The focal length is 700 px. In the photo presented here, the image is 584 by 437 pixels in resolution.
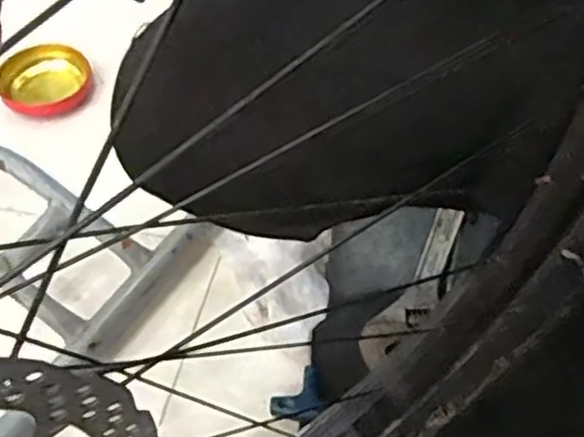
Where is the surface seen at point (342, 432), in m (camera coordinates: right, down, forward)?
(0.033, 0.139, 0.441)

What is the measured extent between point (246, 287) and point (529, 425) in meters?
0.289

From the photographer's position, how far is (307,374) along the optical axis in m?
0.594

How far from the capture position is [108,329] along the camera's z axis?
24.37 inches

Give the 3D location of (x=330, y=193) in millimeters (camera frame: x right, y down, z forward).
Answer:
(32, -19, 559)

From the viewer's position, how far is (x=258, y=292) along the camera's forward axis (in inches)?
26.46

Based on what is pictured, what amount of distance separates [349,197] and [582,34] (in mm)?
211

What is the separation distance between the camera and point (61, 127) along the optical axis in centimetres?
81.1

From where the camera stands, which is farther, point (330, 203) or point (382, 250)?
point (382, 250)

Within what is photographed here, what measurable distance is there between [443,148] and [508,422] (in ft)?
0.791

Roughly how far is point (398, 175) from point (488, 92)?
9.5cm

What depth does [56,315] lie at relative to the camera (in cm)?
60.3

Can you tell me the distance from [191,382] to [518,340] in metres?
0.307

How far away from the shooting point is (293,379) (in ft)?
1.952

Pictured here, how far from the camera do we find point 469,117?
53.5 centimetres

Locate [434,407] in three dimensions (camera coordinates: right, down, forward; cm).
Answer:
(9.2, 12.2, 43.3)

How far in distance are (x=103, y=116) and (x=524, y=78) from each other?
19.29 inches

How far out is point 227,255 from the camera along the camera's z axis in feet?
2.226

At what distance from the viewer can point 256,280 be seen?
2.212ft
